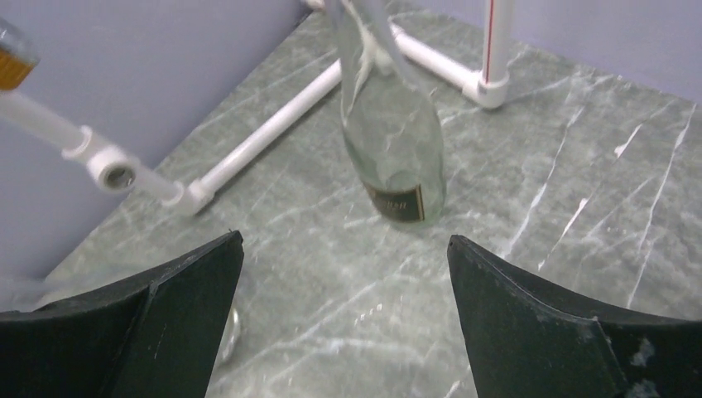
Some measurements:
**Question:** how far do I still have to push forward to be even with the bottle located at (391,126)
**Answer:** 0.122 meters

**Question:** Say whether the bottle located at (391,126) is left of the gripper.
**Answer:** no

